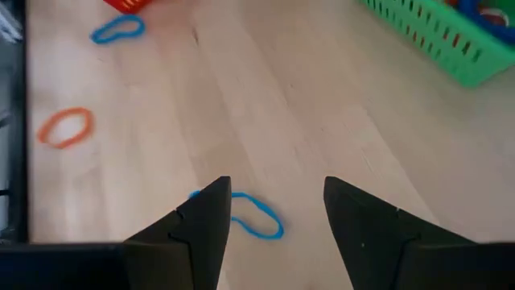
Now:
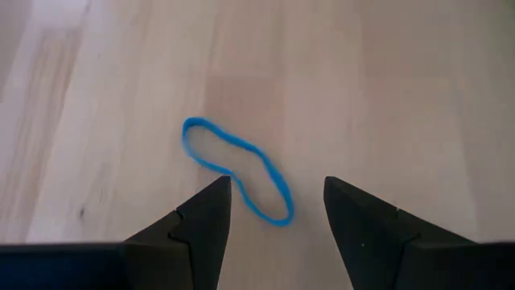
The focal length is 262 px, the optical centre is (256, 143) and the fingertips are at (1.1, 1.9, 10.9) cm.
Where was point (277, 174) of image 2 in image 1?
[262, 204]
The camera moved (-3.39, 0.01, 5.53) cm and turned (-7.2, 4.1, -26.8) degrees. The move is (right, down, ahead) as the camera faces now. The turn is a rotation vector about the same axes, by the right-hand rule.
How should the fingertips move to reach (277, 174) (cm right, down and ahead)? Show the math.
In image 1: (262, 204)
Lens distortion: small
Corrected for the turn = (262, 204) rotated by (7.2, -4.1, 26.8) degrees = (224, 163)
Parallax in x = 224 - 277 = -53 px
Pixels from centre = 224 - 256 = -32 px
Depth = (focal length * move right - pixels from centre * move ahead) / parallax = (262 * (-3.39) - (-32) * 5.53) / (-53) = (-888.18 - (-176.96)) / (-53) = -711.22 / (-53) = 13.4 cm
Right of the camera = (x - centre x) * depth / focal length = (277 - 256) * 13.4 / 262 = 1.1 cm
Down from the camera = (y - centre y) * depth / focal length = (174 - 143) * 13.4 / 262 = 1.6 cm
From the fingertips = (right, down, depth) - fingertips = (1.1, 1.6, 13.4) - (1.1, 1.9, 10.9) = (0.0, -0.3, 2.5) cm
Between the fingers? no
